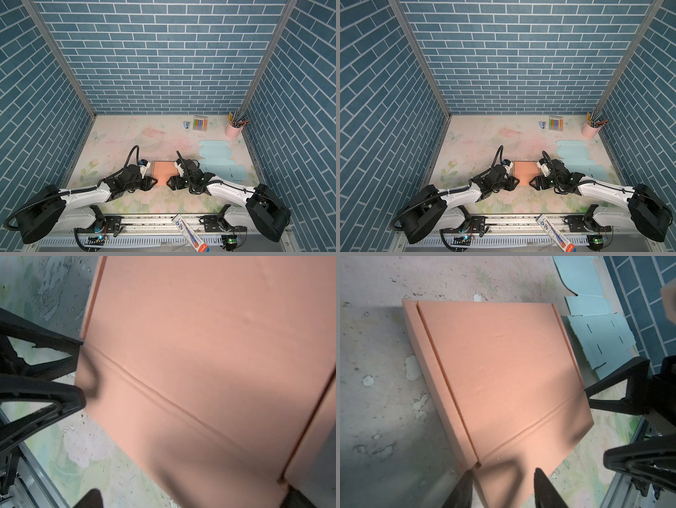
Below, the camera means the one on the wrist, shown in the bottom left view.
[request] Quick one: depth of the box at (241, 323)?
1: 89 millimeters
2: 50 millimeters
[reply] 1
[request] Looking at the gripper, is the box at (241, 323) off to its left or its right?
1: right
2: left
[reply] 1
